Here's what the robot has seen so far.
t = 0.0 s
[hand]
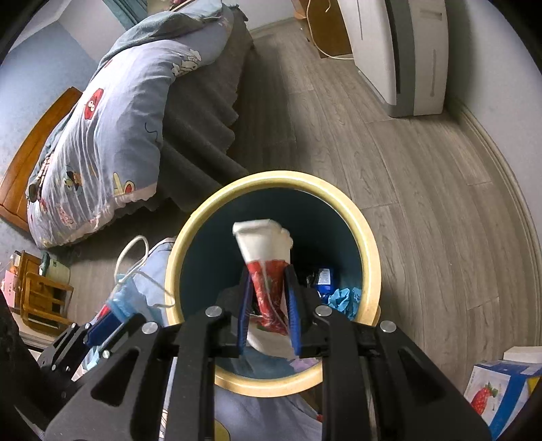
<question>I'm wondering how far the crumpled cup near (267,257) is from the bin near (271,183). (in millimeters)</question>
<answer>173</answer>
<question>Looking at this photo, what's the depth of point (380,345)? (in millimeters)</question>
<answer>59</answer>
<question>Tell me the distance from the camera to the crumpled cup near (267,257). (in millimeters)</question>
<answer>98</answer>
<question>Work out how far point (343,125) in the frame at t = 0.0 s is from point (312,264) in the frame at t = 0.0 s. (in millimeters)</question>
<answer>473</answer>
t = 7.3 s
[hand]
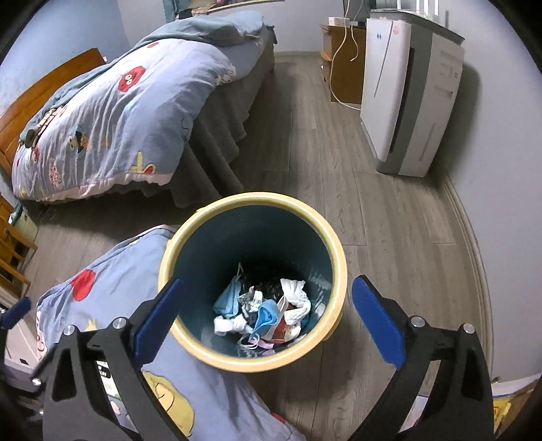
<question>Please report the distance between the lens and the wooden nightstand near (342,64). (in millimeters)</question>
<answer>848</answer>
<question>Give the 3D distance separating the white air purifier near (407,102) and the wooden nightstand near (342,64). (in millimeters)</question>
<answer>646</answer>
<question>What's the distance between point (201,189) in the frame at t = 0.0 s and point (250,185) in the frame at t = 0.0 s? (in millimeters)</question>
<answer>231</answer>
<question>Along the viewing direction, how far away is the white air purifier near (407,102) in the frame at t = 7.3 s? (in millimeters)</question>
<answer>444</answer>
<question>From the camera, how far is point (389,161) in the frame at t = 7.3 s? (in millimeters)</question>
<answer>644</answer>
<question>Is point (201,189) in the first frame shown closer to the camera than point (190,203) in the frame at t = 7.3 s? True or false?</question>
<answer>True.</answer>
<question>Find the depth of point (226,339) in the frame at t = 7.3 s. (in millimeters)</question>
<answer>334</answer>
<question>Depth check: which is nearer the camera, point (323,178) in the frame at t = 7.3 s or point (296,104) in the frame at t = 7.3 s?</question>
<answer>point (323,178) in the frame at t = 7.3 s</answer>
